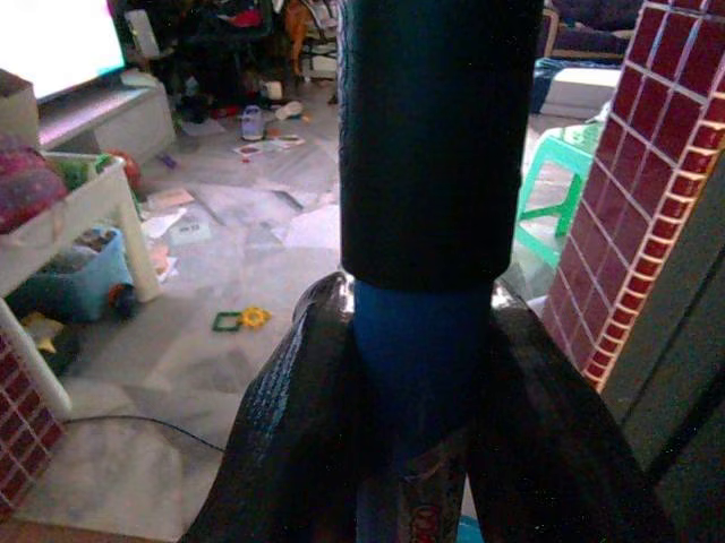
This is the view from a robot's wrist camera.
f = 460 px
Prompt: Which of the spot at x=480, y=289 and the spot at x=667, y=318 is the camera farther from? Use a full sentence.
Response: Comparing the spot at x=667, y=318 and the spot at x=480, y=289, the more distant object is the spot at x=667, y=318.

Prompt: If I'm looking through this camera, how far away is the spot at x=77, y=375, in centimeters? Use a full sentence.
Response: Judging by eye, the spot at x=77, y=375 is 107.0cm from the camera.

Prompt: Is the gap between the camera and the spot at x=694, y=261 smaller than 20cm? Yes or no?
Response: No.

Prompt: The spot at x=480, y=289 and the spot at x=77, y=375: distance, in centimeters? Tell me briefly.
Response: Straight-line distance, the spot at x=480, y=289 to the spot at x=77, y=375: 123.8cm.

